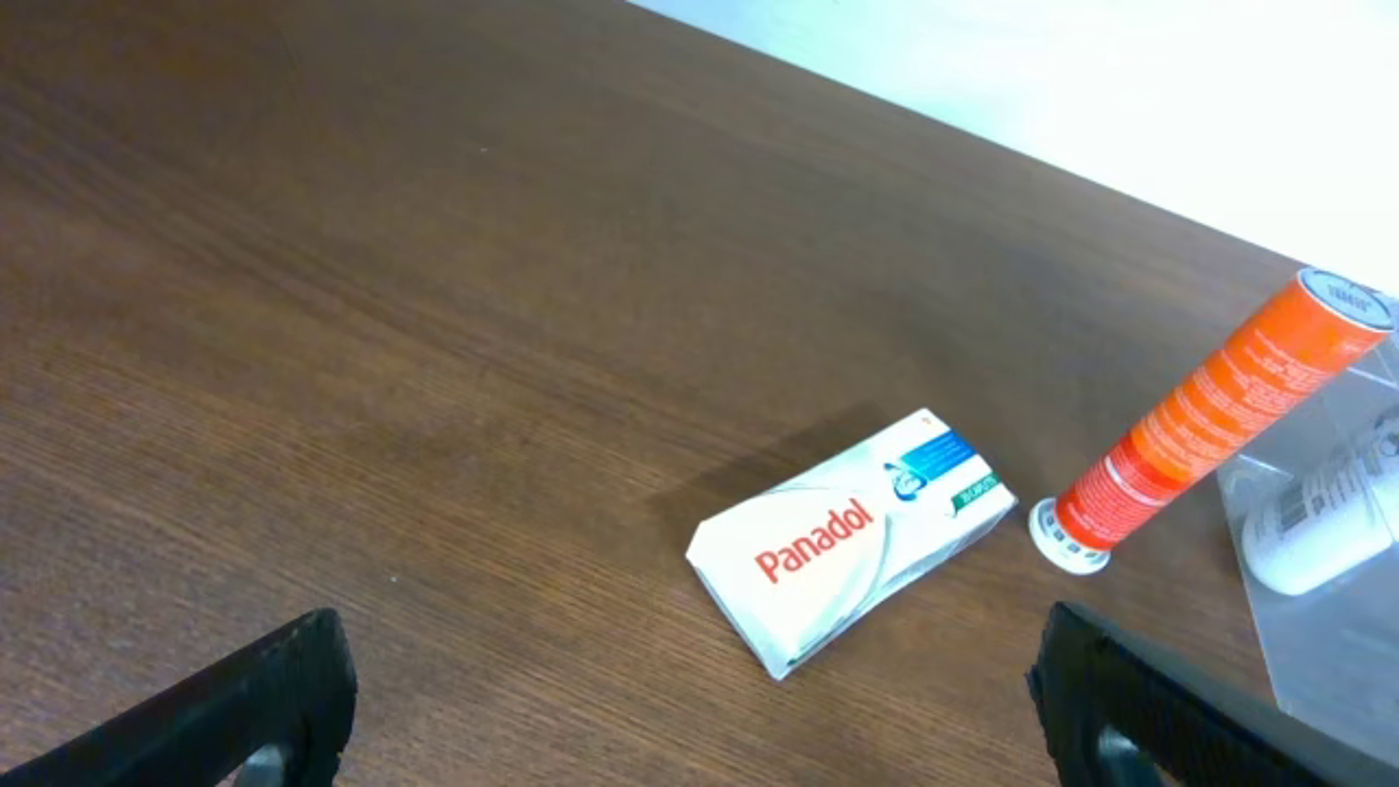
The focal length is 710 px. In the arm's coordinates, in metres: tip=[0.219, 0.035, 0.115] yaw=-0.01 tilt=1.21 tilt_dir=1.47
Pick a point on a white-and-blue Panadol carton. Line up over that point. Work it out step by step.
White-and-blue Panadol carton: at (809, 554)
Where the gripper would land: below the image
Error right in the image ≈ 0.062 m
Error up in the image ≈ 0.079 m
Image right, in the arm's axes = (cos(yaw), sin(yaw)) = (cos(-0.01), sin(-0.01)) = (1.000, -0.010)
Image up, in the arm's axes = (-sin(yaw), cos(yaw)) = (0.010, 1.000)
Move = error right × image right + error up × image up = 0.062 × (1.000, -0.010) + 0.079 × (0.010, 1.000) = (0.063, 0.078) m
Target = tip + move = (0.219, 0.035) + (0.063, 0.078) = (0.282, 0.113) m
Distance to move = √(0.063² + 0.078²) = 0.100 m
Lined up already (within 0.02 m)? 0.100 ≥ 0.02, so no
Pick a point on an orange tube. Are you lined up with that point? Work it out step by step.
Orange tube: at (1323, 320)
Where the gripper would land: below the image
Error right in the image ≈ 0.179 m
Error up in the image ≈ 0.110 m
Image right, in the arm's axes = (cos(yaw), sin(yaw)) = (cos(-0.01), sin(-0.01)) = (1.000, -0.010)
Image up, in the arm's axes = (-sin(yaw), cos(yaw)) = (0.010, 1.000)
Move = error right × image right + error up × image up = 0.179 × (1.000, -0.010) + 0.110 × (0.010, 1.000) = (0.180, 0.108) m
Target = tip + move = (0.219, 0.035) + (0.180, 0.108) = (0.399, 0.143) m
Distance to move = √(0.180² + 0.108²) = 0.210 m
Lined up (within 0.02 m)? 0.210 ≥ 0.02, so no
